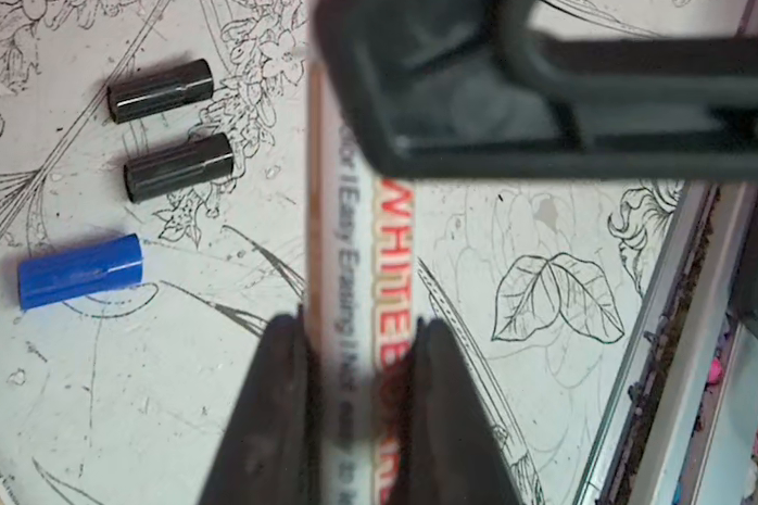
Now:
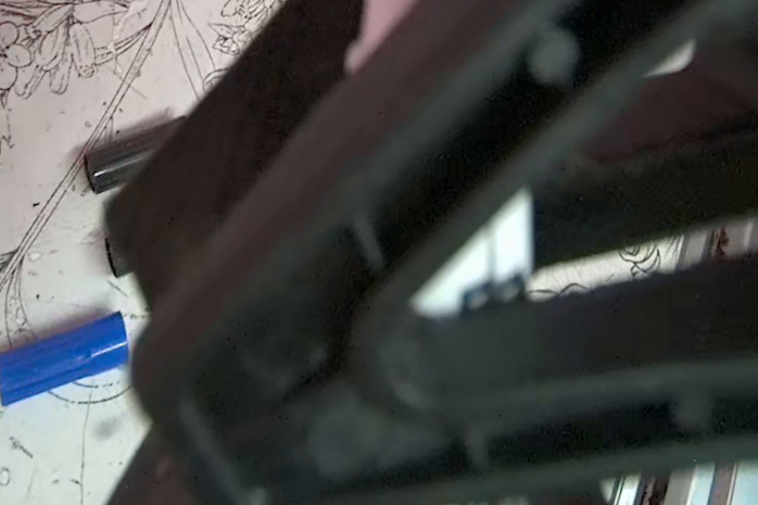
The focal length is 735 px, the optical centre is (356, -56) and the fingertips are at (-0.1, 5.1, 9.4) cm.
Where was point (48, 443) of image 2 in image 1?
[61, 351]
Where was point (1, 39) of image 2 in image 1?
out of view
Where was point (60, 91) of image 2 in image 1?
[86, 26]
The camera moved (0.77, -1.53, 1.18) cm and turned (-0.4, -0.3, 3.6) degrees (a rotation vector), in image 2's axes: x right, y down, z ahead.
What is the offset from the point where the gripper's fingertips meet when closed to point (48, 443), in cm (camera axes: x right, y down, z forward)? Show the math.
Same point in image 1: (61, 351)
Lens distortion: small
Corrected for the turn = (61, 351) rotated by (0.4, 0.3, -3.6) degrees = (92, 361)
Parallax in y = 361 − 443 = -82 px
Pixels from centre = 361 − (-56) = 417 px
Depth = (focal length × move down − pixels from centre × move ahead) / parallax = (735 × (-1.53) − 417 × 1.18) / (-82) = (-1124.55 − 492.06) / (-82) = -1616.61 / (-82) = 19.7 cm
Right of the camera ≈ -8.2 cm
Down from the camera ≈ 12.6 cm
From the fingertips = (right, down, depth) − fingertips = (-8.2, 12.6, 19.7) − (-0.1, 5.1, 9.4) = (-8.1, 7.5, 10.3) cm
Between the fingers? no
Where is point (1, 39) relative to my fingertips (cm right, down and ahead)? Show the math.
Same point in image 1: out of view, so can't triangulate
Estimated depth ≈ 24.5 cm
Right of the camera ≈ -11.8 cm
Down from the camera ≈ 3.0 cm
From the fingertips = (right, down, depth) − fingertips = (-11.8, 3.0, 24.5) − (-0.1, 5.1, 9.4) = (-11.7, -2.1, 15.1) cm
Between the fingers? no
